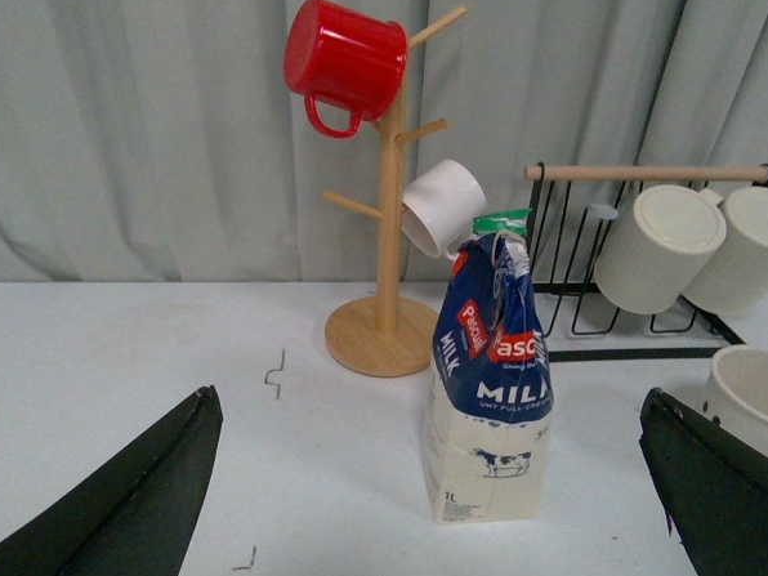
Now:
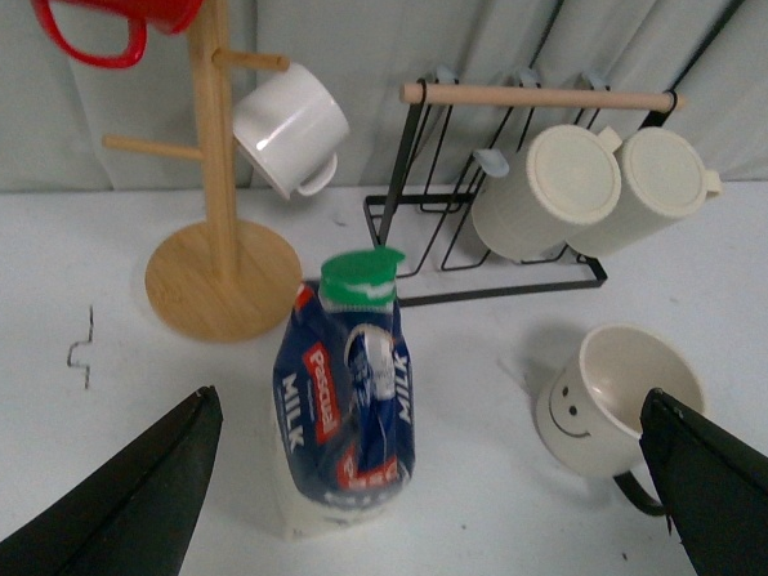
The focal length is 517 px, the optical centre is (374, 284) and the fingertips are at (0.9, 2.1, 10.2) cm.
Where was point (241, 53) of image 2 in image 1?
[415, 129]
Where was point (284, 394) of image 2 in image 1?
[442, 347]
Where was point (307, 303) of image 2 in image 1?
[460, 269]
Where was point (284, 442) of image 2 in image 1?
[441, 377]
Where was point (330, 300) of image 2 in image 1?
[479, 230]
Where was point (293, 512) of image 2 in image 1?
[446, 464]
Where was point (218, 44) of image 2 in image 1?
[399, 130]
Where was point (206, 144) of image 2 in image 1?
[385, 206]
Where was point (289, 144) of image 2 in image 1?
[442, 209]
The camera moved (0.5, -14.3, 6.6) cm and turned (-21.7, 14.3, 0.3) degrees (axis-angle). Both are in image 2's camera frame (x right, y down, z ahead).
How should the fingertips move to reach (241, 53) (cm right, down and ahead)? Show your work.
In image 1: (415, 129)
Lens distortion: small
Without the rotation = (415, 129) rotated by (21.7, -14.3, -0.3) degrees = (276, -131)
Disparity in y = -131 - 53 = -184 px
Pixels from centre = -131 - 284 = -415 px
Depth = (focal length × move down - pixels from centre × move ahead) / disparity = (517 × (-14.3) - (-415) × 6.6) / (-184) = (-7393.1 - (-2739)) / (-184) = -4654.1 / (-184) = 25.3 cm
Right of the camera = (x - centre x) × depth / focal length = (241 - 374) × 25.3 / 517 = -6.5 cm
Down from the camera = (y - centre y) × depth / focal length = (53 - 284) × 25.3 / 517 = -11.3 cm
Offset = (right, down, depth) - fingertips = (-6.5, -11.3, 25.3) - (0.9, 2.1, 10.2) = (-7.4, -13.4, 15.1) cm
Is that point where the fingertips would close? no
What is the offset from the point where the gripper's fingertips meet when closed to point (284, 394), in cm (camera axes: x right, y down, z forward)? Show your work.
In image 1: (442, 347)
Lens distortion: small
Without the rotation = (442, 347) rotated by (21.7, -14.3, -0.3) degrees = (311, 147)
Disparity in y = 147 - 394 = -247 px
Pixels from centre = 147 - 284 = -137 px
Depth = (focal length × move down - pixels from centre × move ahead) / disparity = (517 × (-14.3) - (-137) × 6.6) / (-247) = (-7393.1 - (-904.2)) / (-247) = -6488.9 / (-247) = 26.3 cm
Right of the camera = (x - centre x) × depth / focal length = (284 - 374) × 26.3 / 517 = -4.6 cm
Down from the camera = (y - centre y) × depth / focal length = (394 - 284) × 26.3 / 517 = 5.6 cm
Offset = (right, down, depth) - fingertips = (-4.6, 5.6, 26.3) - (0.9, 2.1, 10.2) = (-5.5, 3.5, 16.1) cm
Is that point where the fingertips would close? no
